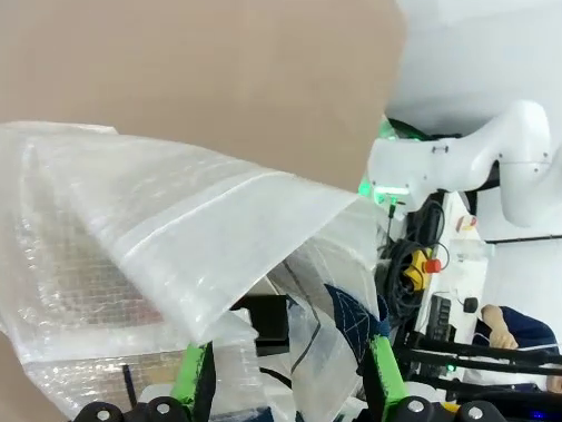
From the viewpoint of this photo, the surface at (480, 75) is 117.4 cm away.
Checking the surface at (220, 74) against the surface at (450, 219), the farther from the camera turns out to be the surface at (450, 219).
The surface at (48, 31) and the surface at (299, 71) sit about 30.4 cm from each other.
